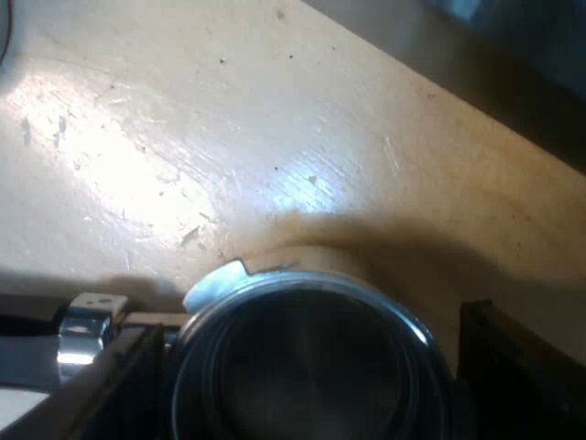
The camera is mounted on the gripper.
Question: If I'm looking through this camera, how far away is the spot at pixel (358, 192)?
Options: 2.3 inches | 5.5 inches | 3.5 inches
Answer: 5.5 inches

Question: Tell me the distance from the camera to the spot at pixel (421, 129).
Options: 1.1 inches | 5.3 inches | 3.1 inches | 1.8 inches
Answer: 5.3 inches

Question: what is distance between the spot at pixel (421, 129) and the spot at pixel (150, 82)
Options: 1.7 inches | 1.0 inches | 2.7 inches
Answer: 2.7 inches

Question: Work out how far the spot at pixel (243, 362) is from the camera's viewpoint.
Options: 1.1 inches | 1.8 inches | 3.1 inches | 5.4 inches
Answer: 5.4 inches

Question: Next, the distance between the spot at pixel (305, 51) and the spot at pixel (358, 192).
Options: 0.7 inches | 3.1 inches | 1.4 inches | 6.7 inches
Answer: 1.4 inches

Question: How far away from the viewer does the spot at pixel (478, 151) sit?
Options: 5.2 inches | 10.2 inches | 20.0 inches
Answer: 5.2 inches

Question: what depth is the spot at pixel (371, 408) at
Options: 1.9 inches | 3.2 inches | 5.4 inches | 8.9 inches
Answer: 5.4 inches

